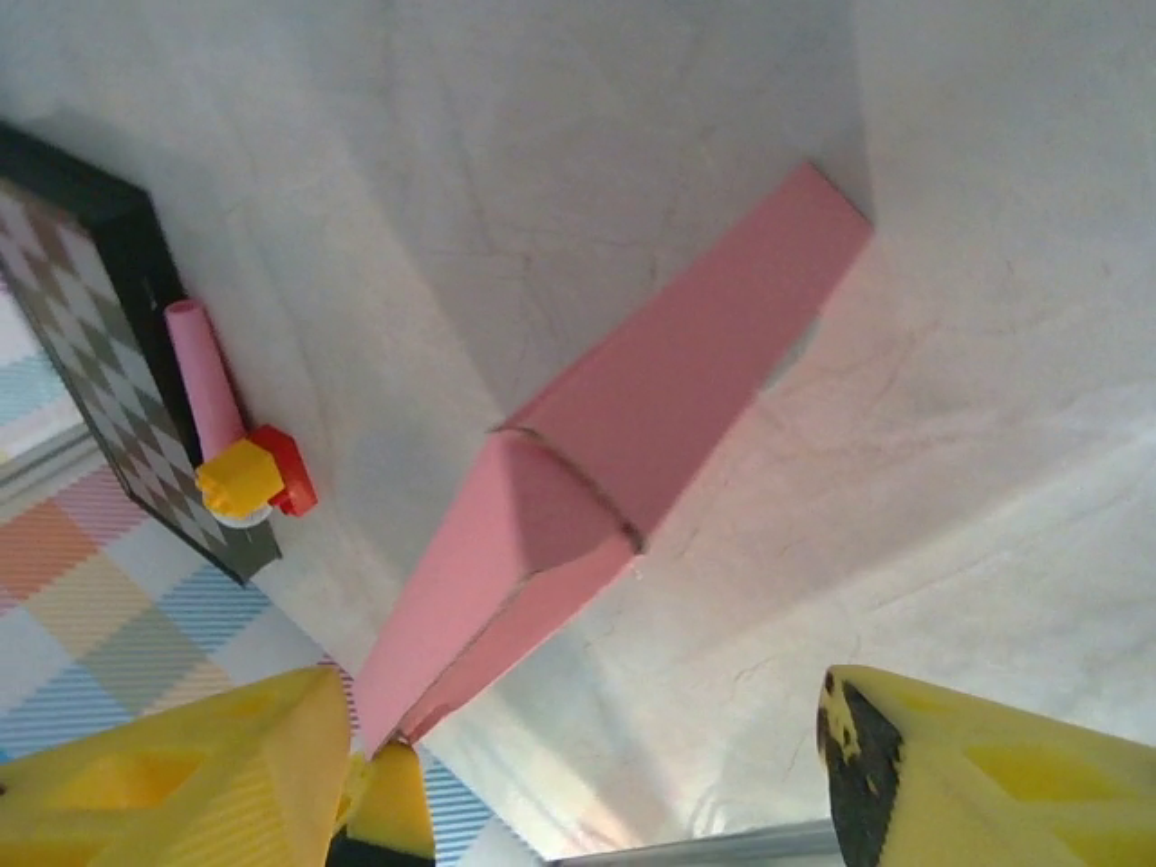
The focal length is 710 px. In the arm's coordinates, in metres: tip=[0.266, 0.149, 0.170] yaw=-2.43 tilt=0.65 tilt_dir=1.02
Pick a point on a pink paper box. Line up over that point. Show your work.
Pink paper box: at (568, 488)
Spot straight below the gripper: (912, 283)
Offset right in the image ≈ -0.020 m
Offset up in the image ≈ 0.009 m, after correcting for the viewing angle (in raw pixels, the point is below the landing spot)
Image right, in the arm's axes = (cos(yaw), sin(yaw)) = (cos(-2.43), sin(-2.43)) = (-0.757, -0.653)
Image up, in the arm's axes = (-sin(yaw), cos(yaw)) = (0.653, -0.757)
Move = offset right × image right + offset up × image up = -0.020 × (-0.757, -0.653) + 0.009 × (0.653, -0.757) = (0.021, 0.006) m
Target = tip + move = (0.266, 0.149) + (0.021, 0.006) = (0.287, 0.155) m
Length of the move = √(0.021² + 0.006²) = 0.022 m
Lined up already (within 0.02 m)? 0.022 ≥ 0.02, so no
